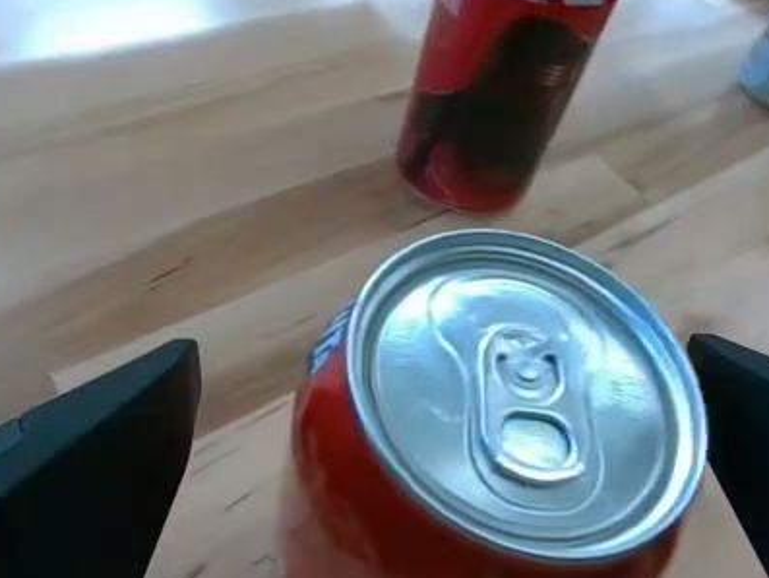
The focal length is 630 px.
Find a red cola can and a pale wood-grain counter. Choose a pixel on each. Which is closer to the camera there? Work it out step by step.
Red cola can: at (506, 51), depth ≈ 22.5 cm
Pale wood-grain counter: at (148, 198), depth ≈ 26.5 cm
Depths: 22.5 < 26.5
Closer: red cola can
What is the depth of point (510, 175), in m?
0.275
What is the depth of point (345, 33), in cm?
37.8
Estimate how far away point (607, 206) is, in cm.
31.7
